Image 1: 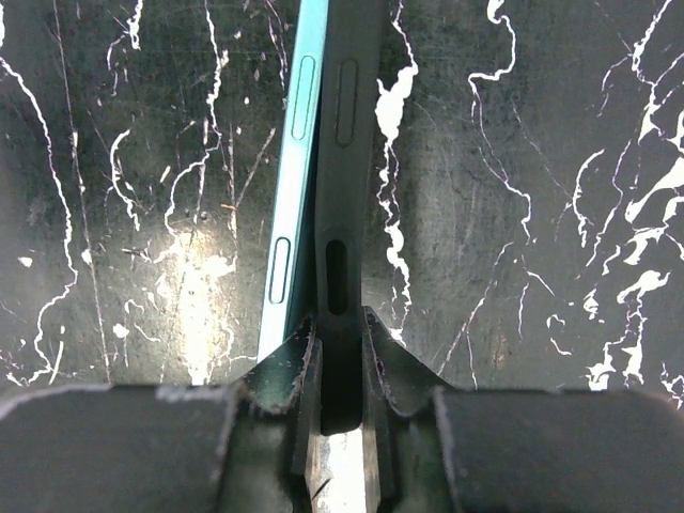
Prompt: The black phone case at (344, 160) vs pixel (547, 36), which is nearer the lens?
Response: The black phone case at (344, 160).

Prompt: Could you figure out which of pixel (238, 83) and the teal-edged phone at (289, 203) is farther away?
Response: Pixel (238, 83).

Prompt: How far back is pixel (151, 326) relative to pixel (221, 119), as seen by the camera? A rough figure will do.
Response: 25 millimetres.

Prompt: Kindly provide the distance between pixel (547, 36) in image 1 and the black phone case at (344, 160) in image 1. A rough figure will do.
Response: 114 millimetres.

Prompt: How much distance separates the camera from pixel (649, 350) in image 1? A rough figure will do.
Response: 194 millimetres.

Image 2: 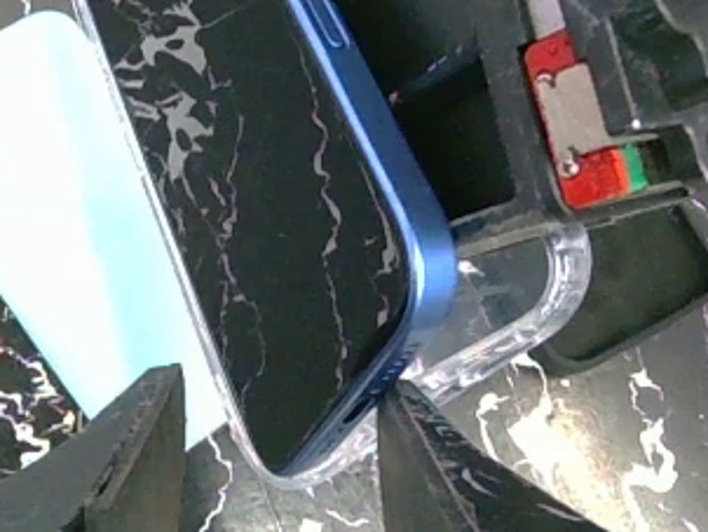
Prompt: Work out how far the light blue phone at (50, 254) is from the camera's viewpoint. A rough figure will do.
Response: 277 millimetres.

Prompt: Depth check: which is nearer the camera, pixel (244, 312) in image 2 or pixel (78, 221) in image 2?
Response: Pixel (244, 312) in image 2.

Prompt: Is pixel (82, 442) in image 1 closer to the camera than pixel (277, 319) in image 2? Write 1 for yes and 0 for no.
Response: 1

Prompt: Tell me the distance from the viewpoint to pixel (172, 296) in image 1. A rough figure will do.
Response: 185 millimetres.

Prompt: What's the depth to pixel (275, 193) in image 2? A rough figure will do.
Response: 145 millimetres.

